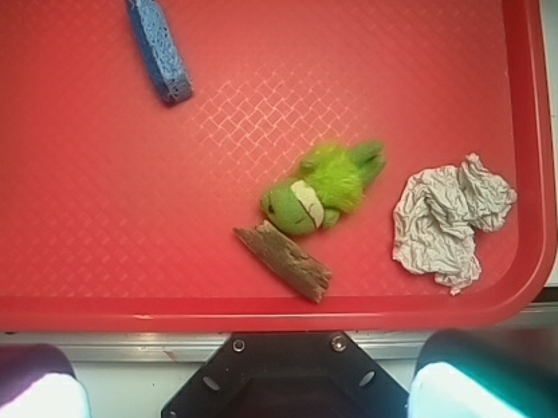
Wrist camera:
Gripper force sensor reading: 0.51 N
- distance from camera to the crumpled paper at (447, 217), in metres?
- Approximately 0.279 m.
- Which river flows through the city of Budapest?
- The Danube flows through Budapest.
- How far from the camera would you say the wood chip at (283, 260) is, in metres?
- Approximately 0.267 m.
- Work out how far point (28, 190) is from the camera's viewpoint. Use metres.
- Approximately 0.270 m.
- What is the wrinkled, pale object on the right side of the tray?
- It appears to be a crumpled piece of paper.
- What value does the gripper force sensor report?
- 0.51 N
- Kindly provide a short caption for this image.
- Assorted small objects on a red tray
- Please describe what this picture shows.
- The picture shows a red tray, seen from above, holding a green plush toy, a piece of wood, a crumpled sheet of paper and a blue sponge-like object, with parts of a gripper visible at the bottom edge.
